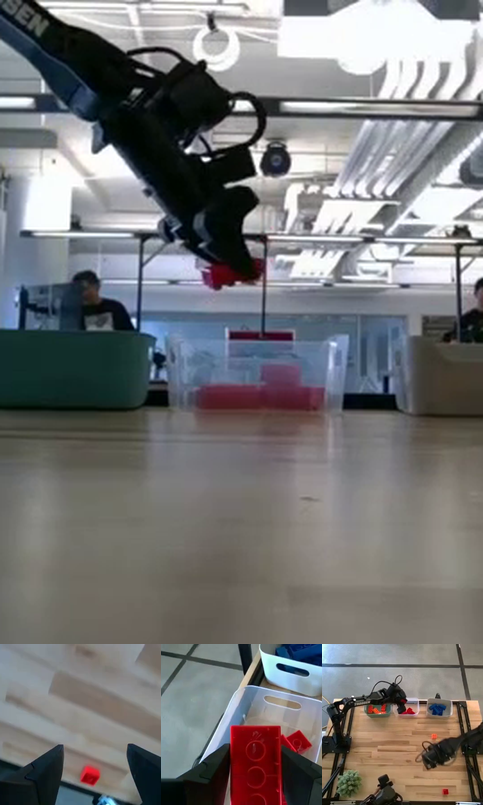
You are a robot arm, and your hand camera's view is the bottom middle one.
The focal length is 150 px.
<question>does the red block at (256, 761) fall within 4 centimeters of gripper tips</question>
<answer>Yes.</answer>
